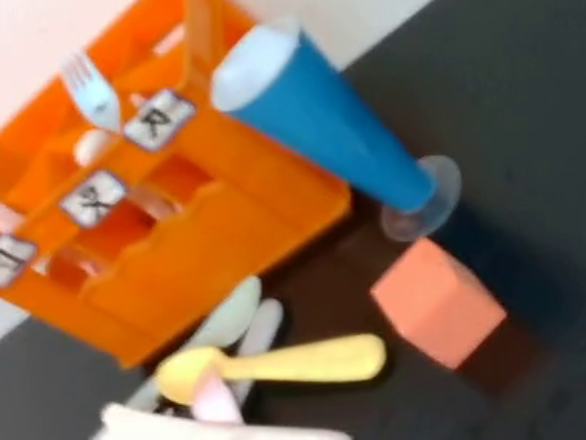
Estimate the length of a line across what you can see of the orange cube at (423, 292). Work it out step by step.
Actual span ≈ 5.4 cm
Edges: (394, 262), (478, 347)
Span in the image = √((478 - 394)² + (347 - 262)²) = 120 px
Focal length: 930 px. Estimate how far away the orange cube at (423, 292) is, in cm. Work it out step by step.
Depth = focal length · actual span / span in the image = 930 · 5.4 / 120 = 41.9 cm
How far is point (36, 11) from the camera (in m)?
0.61
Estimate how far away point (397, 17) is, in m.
0.64
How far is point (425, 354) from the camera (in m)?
0.44
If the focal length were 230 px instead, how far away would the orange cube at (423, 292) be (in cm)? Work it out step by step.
Depth = focal length · actual span / span in the image = 230 · 5.4 / 120 = 10.3 cm
